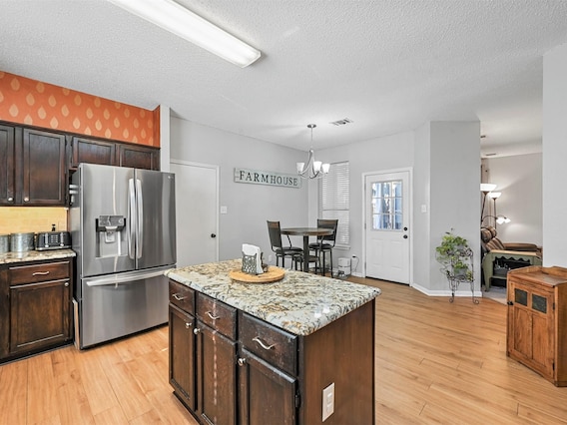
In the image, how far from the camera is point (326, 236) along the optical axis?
520 centimetres

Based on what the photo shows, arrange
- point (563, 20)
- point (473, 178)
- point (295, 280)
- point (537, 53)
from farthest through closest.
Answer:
point (473, 178), point (537, 53), point (563, 20), point (295, 280)

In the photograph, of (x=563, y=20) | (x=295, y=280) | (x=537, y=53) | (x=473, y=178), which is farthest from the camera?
(x=473, y=178)

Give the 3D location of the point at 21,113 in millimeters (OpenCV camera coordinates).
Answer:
(-2560, -968, 2627)

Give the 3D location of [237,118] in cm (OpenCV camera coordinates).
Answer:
(-68, -136, 404)

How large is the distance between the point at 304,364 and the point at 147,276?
96.0 inches

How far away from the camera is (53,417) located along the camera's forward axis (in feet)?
5.72

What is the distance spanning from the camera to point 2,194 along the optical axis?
251cm

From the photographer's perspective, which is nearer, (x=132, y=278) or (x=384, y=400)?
(x=384, y=400)

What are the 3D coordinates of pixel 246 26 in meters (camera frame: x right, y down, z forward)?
(-0.28, -1.37, 2.06)

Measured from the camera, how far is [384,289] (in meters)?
4.70

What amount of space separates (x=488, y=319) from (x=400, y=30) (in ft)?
10.9

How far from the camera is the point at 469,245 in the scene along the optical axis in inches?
173

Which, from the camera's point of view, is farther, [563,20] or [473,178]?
[473,178]

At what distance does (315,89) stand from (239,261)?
209 cm

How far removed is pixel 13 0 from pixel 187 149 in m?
2.44

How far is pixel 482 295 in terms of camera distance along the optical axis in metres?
4.43

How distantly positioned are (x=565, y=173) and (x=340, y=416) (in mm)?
2666

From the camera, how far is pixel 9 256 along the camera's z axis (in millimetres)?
2422

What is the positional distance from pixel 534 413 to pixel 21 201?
4.43m

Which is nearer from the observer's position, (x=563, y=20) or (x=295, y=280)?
(x=295, y=280)

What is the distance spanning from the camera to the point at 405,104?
367 centimetres

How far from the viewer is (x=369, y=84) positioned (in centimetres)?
305
